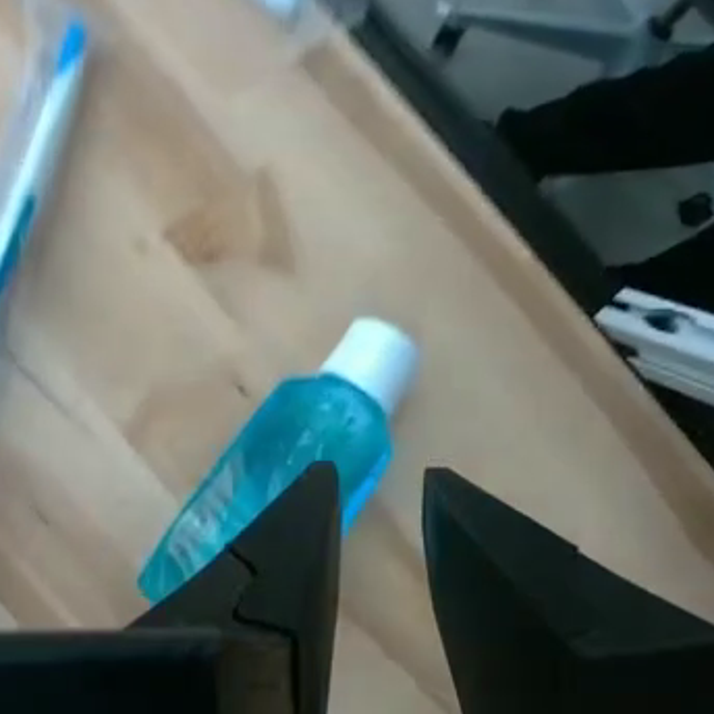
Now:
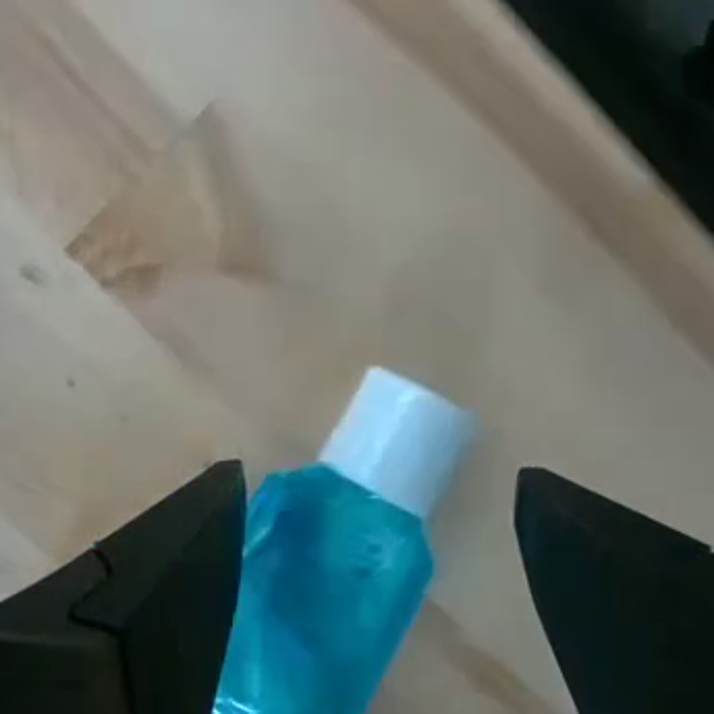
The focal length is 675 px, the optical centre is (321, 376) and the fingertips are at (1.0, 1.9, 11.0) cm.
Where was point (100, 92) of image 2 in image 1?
[197, 149]
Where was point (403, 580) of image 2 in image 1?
[370, 447]
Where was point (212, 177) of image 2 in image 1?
[261, 206]
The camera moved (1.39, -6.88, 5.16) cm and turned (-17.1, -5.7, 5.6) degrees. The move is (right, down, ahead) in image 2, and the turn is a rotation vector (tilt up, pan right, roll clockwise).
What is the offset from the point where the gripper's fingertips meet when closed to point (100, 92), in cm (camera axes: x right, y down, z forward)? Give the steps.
In image 1: (197, 149)
Lens distortion: small
With the camera's turn undone = (197, 149) rotated by (17.1, 5.7, -5.6) degrees = (216, -89)
Disparity in y = -89 - 92 = -181 px
Pixels from centre = -89 - 376 = -465 px
Depth = (focal length · move down - pixels from centre · move ahead) / disparity = (675 · (-6.88) - (-465) · 5.16) / (-181) = (-4644 - (-2399.4)) / (-181) = -2244.6 / (-181) = 12.4 cm
Right of the camera = (x - centre x) · depth / focal length = (100 - 321) · 12.4 / 675 = -4.1 cm
Down from the camera = (y - centre y) · depth / focal length = (92 - 376) · 12.4 / 675 = -5.2 cm
Offset = (right, down, depth) - fingertips = (-4.1, -5.2, 12.4) - (1.0, 1.9, 11.0) = (-5.1, -7.1, 1.4) cm
Between the fingers? no
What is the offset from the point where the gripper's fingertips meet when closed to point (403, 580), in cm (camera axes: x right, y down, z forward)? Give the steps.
In image 1: (370, 447)
Lens distortion: small
With the camera's turn undone = (370, 447) rotated by (17.1, 5.7, -5.6) degrees = (437, 235)
Disparity in y = 235 - 580 = -345 px
Pixels from centre = 235 - 376 = -141 px
Depth = (focal length · move down - pixels from centre · move ahead) / disparity = (675 · (-6.88) - (-141) · 5.16) / (-345) = (-4644 - (-727.56)) / (-345) = -3916.44 / (-345) = 11.4 cm
Right of the camera = (x - centre x) · depth / focal length = (403 - 321) · 11.4 / 675 = 1.4 cm
Down from the camera = (y - centre y) · depth / focal length = (580 - 376) · 11.4 / 675 = 3.4 cm
Offset = (right, down, depth) - fingertips = (1.4, 3.4, 11.4) - (1.0, 1.9, 11.0) = (0.4, 1.5, 0.4) cm
Between the fingers? maybe
